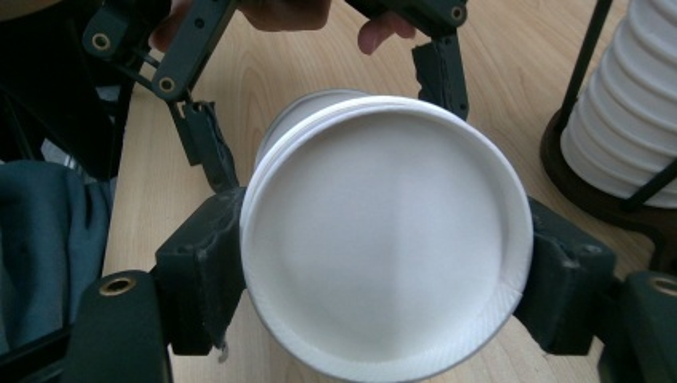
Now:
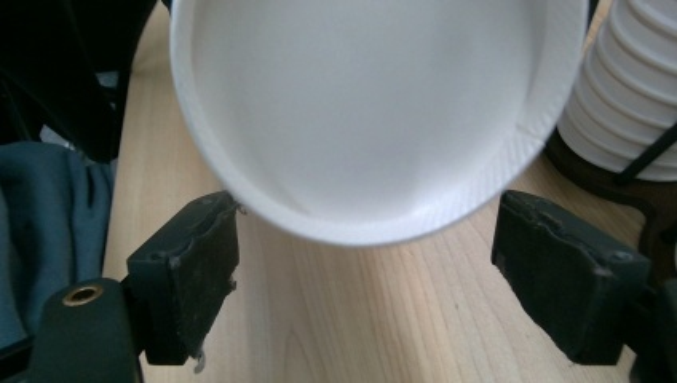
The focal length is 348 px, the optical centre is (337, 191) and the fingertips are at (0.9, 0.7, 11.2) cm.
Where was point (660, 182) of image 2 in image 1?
[669, 209]
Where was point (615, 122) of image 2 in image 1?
[620, 148]
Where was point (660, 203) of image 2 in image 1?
[669, 230]
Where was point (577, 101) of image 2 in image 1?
[581, 126]
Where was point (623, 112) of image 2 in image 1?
[628, 138]
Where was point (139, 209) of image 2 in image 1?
[137, 232]
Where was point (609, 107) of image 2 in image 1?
[614, 133]
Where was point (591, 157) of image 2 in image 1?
[596, 181]
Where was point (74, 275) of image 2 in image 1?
[68, 301]
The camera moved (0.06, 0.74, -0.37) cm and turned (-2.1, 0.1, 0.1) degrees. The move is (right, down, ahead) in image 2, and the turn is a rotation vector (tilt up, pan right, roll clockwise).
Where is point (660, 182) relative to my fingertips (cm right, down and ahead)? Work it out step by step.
In image 1: (669, 209)
Lens distortion: small
Without the rotation = (669, 209) rotated by (2.1, -0.1, -0.1) degrees = (667, 196)
Disparity in y = 196 - 182 = 14 px
Pixels from centre = 196 - 191 = 5 px
Depth = (focal length · move down - pixels from centre · move ahead) / disparity = (348 · 0.74 - 5 · (-0.37)) / 14 = (257.52 - (-1.85)) / 14 = 259.37 / 14 = 18.5 cm
Right of the camera = (x - centre x) · depth / focal length = (660 - 337) · 18.5 / 348 = 17.2 cm
Down from the camera = (y - centre y) · depth / focal length = (182 - 191) · 18.5 / 348 = -0.5 cm
Offset = (right, down, depth) - fingertips = (17.2, -0.5, 18.5) - (0.9, 0.7, 11.2) = (16.3, -1.2, 7.3) cm
Is that point where the fingertips would close? no
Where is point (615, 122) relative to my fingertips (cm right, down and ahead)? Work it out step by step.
In image 1: (620, 148)
Lens distortion: small
Without the rotation = (620, 148) rotated by (2.1, -0.1, -0.1) degrees = (620, 135)
Disparity in y = 135 - 122 = 13 px
Pixels from centre = 135 - 191 = -56 px
Depth = (focal length · move down - pixels from centre · move ahead) / disparity = (348 · 0.74 - (-56) · (-0.37)) / 13 = (257.52 - 20.72) / 13 = 236.8 / 13 = 18.2 cm
Right of the camera ≈ 14.7 cm
Down from the camera ≈ -3.7 cm
Offset = (right, down, depth) - fingertips = (14.7, -3.7, 18.2) - (0.9, 0.7, 11.2) = (13.8, -4.4, 7.0) cm
Is that point where the fingertips would close? no
